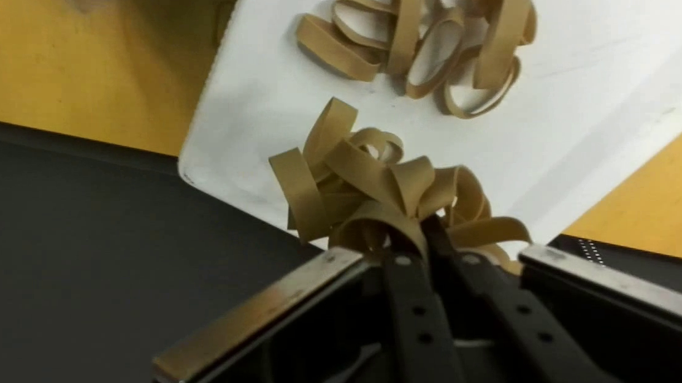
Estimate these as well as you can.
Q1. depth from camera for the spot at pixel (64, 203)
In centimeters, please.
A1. 51.1

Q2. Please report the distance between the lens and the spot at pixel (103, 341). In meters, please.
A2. 0.439

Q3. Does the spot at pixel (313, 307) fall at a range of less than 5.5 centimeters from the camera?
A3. no

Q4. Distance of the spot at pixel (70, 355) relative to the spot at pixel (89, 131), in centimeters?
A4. 24.6

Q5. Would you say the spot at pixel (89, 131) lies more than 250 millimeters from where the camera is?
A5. yes

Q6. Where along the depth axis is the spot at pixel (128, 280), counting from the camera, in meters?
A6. 0.478

